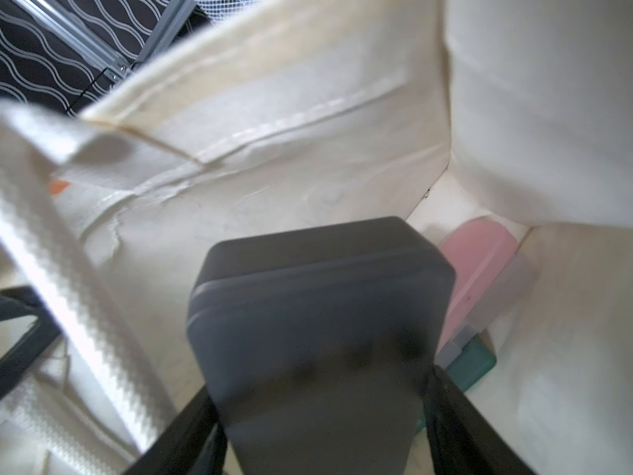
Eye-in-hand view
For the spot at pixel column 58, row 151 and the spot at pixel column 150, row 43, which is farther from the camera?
the spot at pixel column 150, row 43
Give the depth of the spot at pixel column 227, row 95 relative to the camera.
6.4 cm
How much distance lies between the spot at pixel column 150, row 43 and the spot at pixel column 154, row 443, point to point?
70.8 cm
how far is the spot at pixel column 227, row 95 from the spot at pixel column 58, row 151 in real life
4.0 cm
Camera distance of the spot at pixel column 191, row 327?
6.0 cm
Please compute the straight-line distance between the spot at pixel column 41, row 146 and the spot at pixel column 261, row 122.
4.9 cm
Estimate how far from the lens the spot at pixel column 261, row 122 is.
6.9 cm
